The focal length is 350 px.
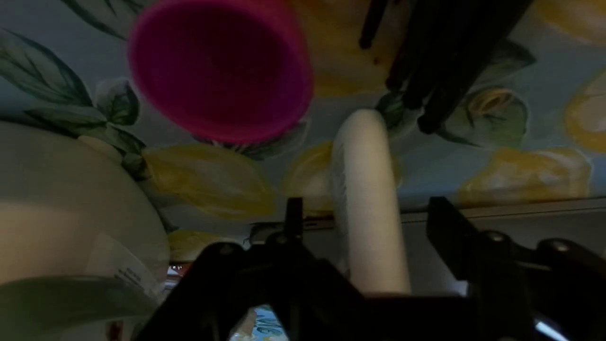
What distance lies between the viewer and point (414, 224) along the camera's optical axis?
238 mm

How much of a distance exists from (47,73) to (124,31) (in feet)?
0.163

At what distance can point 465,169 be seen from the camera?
20.0 centimetres

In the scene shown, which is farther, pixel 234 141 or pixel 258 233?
pixel 258 233

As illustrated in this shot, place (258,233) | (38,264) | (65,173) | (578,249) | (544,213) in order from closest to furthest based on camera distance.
(578,249), (38,264), (65,173), (544,213), (258,233)

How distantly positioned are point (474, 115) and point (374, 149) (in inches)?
2.13

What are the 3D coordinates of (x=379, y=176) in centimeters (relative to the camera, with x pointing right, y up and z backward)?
(3.2, -0.2, -15.0)

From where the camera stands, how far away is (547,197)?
0.217m

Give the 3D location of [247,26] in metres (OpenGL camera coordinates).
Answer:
(-0.020, 0.050, -0.118)

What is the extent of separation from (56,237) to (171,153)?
0.226 feet

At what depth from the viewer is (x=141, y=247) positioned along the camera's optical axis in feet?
0.696

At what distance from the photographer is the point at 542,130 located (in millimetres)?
172

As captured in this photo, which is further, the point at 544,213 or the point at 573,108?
the point at 544,213

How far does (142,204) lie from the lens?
0.220 metres

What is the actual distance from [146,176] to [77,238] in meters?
0.062

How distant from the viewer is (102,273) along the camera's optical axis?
0.564 feet

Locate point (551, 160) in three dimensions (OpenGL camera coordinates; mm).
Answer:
(134, 7, -190)

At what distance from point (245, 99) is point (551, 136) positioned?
0.153 metres

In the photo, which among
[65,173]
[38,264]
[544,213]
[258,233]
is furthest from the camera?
[258,233]

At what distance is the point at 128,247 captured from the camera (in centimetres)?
19.7

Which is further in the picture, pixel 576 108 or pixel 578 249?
pixel 576 108

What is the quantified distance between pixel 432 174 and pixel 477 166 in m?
0.024

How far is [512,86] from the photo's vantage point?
0.152 m
